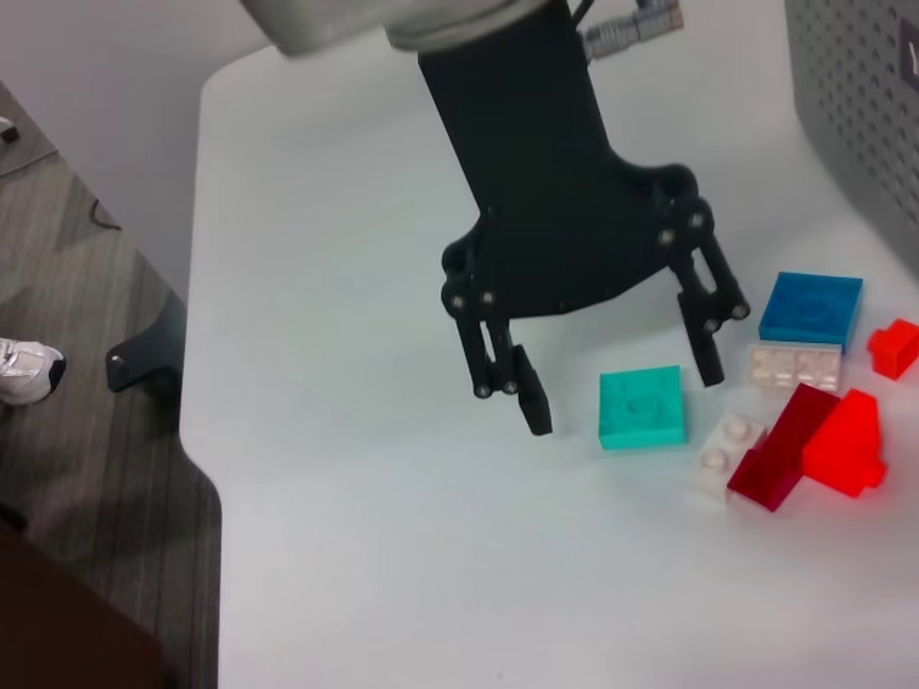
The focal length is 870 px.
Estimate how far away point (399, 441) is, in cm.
37.6
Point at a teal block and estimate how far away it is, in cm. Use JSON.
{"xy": [642, 408], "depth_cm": 33.6}
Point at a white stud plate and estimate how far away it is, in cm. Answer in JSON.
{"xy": [722, 454], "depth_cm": 31.5}
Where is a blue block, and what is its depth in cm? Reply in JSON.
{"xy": [812, 306], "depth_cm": 33.7}
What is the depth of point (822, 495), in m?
0.300
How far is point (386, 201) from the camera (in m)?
0.490
